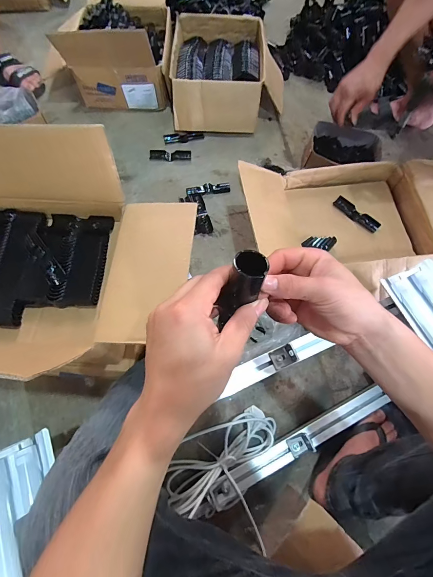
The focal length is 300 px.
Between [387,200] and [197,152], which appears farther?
[197,152]

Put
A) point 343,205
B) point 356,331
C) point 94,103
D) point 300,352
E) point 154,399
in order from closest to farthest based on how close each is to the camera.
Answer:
point 154,399, point 356,331, point 300,352, point 343,205, point 94,103

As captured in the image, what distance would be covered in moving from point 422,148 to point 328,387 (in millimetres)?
901

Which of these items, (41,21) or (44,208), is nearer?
(44,208)

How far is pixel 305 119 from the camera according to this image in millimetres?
1067

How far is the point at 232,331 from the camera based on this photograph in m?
0.246

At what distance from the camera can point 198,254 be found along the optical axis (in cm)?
83.0

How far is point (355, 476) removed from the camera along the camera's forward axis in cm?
51.1

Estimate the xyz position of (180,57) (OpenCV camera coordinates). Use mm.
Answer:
(-128, -826, 1067)

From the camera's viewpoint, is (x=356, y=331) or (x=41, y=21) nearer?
(x=356, y=331)

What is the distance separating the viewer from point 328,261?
28.7 centimetres

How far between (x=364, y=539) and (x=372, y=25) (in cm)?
151.7

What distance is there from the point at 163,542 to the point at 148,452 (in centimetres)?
13.8

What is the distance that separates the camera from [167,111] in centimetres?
103.8

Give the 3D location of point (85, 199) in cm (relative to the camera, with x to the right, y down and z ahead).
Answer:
(-25.2, -17.1, 57.3)

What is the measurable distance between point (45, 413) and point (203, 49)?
4.066 feet

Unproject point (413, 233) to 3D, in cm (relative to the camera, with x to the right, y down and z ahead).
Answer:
(51.2, -14.3, 77.7)

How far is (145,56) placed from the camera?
86.1 centimetres

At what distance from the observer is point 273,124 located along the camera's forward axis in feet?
3.380

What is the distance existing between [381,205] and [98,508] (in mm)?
878

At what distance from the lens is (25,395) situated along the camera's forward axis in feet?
2.251

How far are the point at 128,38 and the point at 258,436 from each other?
1.076 metres

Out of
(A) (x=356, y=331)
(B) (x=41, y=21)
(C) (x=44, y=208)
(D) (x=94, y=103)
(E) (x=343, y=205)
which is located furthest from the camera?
(B) (x=41, y=21)
